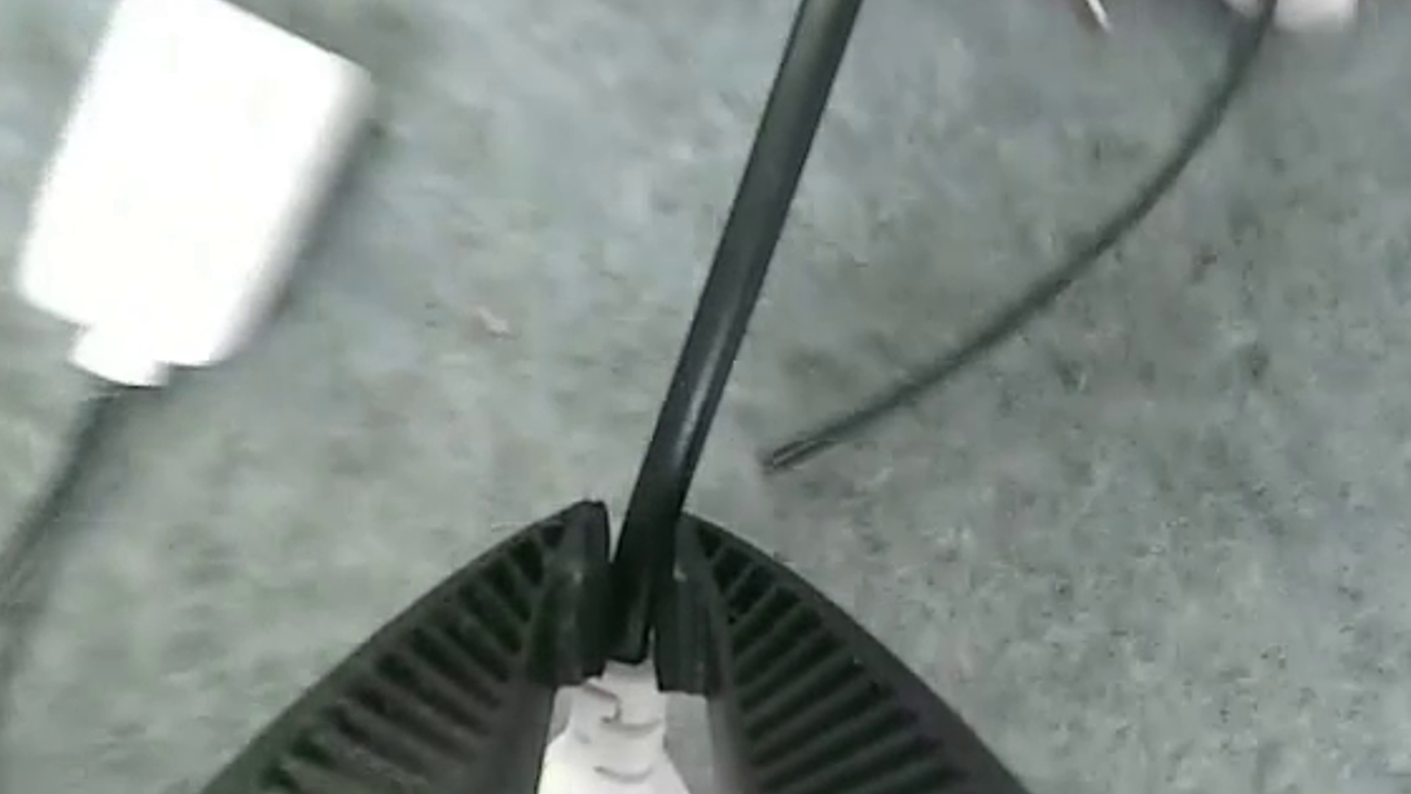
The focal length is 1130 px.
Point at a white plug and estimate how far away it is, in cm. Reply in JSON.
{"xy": [215, 122], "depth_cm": 15.6}
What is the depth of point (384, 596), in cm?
19.1
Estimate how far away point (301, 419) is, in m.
0.18
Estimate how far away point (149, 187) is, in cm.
15.7
